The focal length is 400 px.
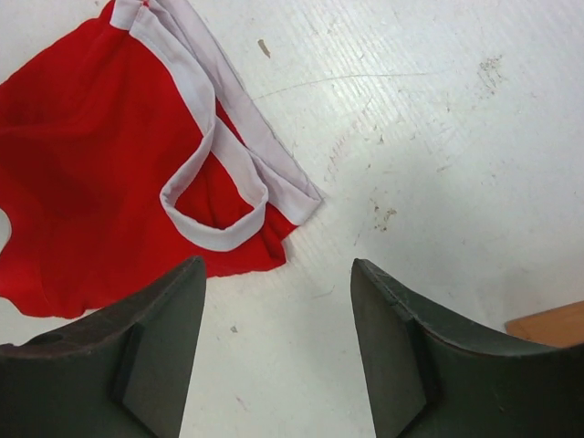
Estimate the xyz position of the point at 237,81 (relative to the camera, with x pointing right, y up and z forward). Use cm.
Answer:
(-3.4, 8.7, 24.9)

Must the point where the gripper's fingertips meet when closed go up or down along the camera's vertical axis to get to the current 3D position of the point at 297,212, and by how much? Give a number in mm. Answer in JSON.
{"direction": "up", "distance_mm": 22}

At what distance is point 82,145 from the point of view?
0.850 feet

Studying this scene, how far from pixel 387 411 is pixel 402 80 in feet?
0.60

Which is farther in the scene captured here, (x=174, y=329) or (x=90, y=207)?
(x=90, y=207)

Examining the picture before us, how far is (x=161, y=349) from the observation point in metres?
0.09

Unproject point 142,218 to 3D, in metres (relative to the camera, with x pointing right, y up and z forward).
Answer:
(-0.103, 0.000, 0.270)

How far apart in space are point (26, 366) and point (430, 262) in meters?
0.22

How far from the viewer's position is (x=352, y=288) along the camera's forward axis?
5.66 inches

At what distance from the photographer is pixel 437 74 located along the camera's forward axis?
8.69 inches

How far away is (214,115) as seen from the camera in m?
0.24

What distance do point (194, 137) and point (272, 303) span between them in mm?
119

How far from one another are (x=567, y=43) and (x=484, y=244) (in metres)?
0.11

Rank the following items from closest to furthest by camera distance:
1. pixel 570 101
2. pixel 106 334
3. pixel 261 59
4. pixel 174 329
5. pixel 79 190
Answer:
pixel 106 334 < pixel 174 329 < pixel 570 101 < pixel 261 59 < pixel 79 190

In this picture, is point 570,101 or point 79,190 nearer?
point 570,101

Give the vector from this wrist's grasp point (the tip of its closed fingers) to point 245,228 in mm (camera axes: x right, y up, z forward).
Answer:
(-20, 13, 73)

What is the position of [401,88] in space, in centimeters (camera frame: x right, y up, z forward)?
(6.2, 7.4, 22.6)

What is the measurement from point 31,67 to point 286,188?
19.8 cm

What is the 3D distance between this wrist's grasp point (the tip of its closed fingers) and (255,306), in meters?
0.13

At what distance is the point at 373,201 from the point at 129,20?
186mm

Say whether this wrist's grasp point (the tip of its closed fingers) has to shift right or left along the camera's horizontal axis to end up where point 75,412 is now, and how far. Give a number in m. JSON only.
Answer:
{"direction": "left", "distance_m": 0.026}

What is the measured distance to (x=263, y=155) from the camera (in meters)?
0.25

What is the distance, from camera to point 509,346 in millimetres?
65

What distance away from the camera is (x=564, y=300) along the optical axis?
0.22 metres

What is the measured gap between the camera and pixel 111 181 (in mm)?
262

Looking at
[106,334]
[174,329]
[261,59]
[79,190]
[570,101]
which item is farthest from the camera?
[79,190]

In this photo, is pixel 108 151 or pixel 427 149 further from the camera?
pixel 108 151
